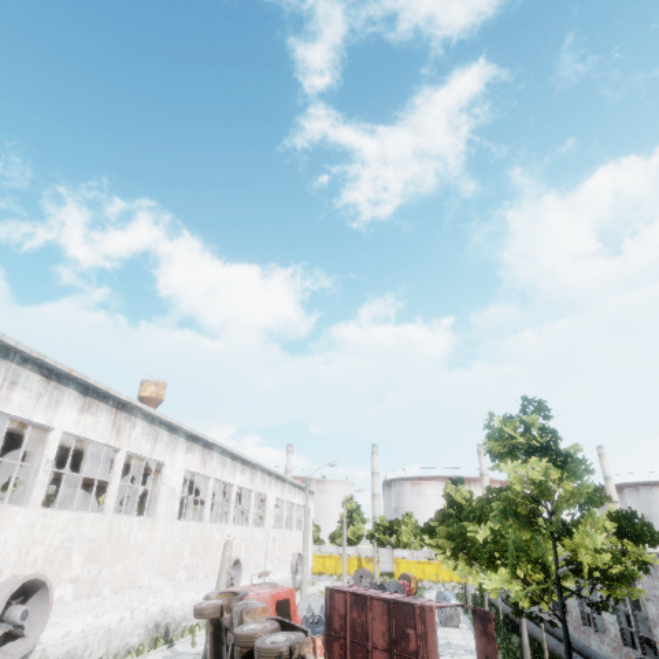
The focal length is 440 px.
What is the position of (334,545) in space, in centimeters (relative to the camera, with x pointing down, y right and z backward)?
(3509, 54, -7285)

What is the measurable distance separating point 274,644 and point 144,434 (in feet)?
41.8

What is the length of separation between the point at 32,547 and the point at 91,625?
4924 millimetres

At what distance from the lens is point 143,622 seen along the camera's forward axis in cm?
1992

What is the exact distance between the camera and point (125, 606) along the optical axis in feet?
61.4

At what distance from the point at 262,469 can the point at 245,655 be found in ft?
86.0

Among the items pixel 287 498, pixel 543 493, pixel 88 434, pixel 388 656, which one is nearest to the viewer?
pixel 543 493

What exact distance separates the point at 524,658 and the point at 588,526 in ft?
31.9

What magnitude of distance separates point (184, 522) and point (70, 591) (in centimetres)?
848

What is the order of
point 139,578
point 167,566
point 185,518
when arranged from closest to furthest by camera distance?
point 139,578
point 167,566
point 185,518

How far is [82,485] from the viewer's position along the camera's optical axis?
37.9 m

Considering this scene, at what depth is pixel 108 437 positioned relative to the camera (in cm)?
1807

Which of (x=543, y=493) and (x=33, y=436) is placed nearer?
(x=543, y=493)

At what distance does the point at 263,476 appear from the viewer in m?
37.6

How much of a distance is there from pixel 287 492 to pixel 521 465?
1292 inches

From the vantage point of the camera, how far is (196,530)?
2533 cm

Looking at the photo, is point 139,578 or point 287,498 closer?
point 139,578

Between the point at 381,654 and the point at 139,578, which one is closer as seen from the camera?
the point at 381,654

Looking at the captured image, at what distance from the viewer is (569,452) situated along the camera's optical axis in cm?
1512

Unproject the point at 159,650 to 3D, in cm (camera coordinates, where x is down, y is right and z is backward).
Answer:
(1452, -778, -1996)

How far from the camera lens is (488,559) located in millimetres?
14651

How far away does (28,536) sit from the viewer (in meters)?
14.0

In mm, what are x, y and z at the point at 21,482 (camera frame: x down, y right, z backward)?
(6261, -12619, -17282)
